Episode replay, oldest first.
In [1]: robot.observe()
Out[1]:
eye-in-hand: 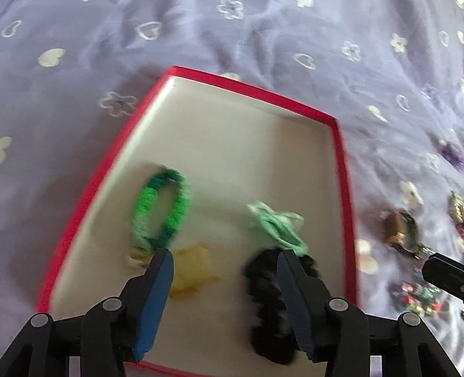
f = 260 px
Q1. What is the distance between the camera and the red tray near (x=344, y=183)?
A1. ~9.5 inches

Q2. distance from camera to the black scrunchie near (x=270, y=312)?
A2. ~6.2 inches

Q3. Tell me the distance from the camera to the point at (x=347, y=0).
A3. ~14.5 inches

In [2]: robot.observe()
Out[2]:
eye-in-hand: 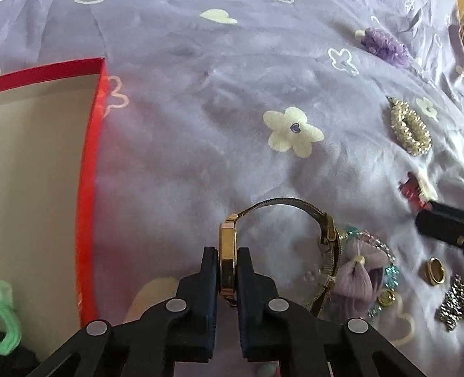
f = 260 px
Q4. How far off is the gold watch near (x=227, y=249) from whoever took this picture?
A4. ~4.3 inches

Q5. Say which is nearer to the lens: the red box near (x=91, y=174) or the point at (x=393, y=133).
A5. the red box near (x=91, y=174)

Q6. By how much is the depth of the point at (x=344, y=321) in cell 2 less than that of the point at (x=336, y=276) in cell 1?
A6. 3.1 inches

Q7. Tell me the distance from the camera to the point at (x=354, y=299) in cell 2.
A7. ~4.6 inches

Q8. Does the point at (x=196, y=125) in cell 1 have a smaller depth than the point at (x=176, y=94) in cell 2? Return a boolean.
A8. false

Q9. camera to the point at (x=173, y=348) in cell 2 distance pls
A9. ~2.6 inches

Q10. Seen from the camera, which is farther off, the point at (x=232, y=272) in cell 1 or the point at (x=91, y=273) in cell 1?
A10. the point at (x=232, y=272) in cell 1

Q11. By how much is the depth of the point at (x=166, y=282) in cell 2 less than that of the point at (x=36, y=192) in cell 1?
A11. 1.9 inches

